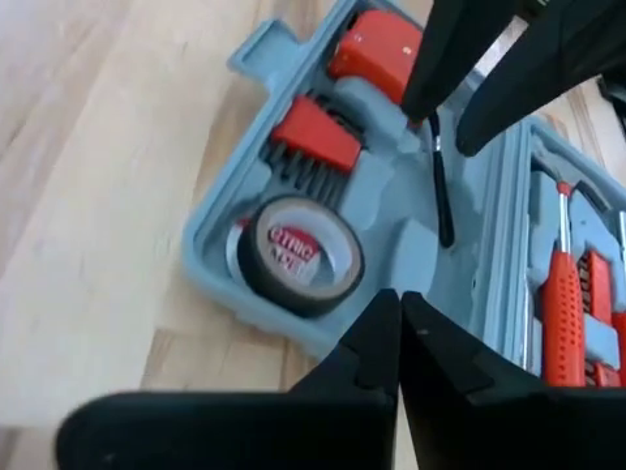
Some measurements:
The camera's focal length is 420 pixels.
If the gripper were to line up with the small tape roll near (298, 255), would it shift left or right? left
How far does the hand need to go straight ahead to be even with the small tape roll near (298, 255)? around 5.1cm
